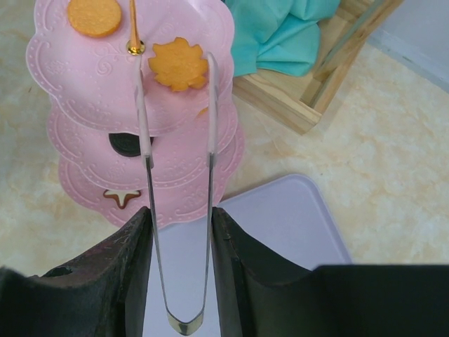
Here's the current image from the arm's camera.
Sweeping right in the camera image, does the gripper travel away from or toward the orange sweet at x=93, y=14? away from
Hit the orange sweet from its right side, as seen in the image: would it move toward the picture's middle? no
